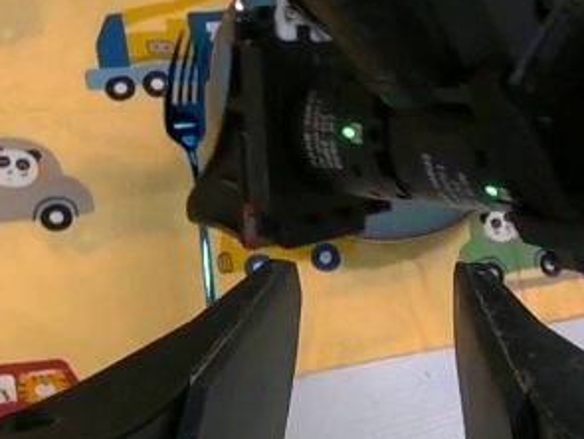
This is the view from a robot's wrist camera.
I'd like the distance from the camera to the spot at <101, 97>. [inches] Somewhere near 19.9 inches.
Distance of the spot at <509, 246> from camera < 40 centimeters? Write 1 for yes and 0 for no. 0
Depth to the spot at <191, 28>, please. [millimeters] 527 millimeters or so.
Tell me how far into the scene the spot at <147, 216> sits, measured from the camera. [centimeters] I'd estimate 48.9 centimeters.
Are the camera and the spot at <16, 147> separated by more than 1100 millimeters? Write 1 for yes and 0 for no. 0
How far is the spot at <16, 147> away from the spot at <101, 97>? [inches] About 2.3 inches, straight-line.
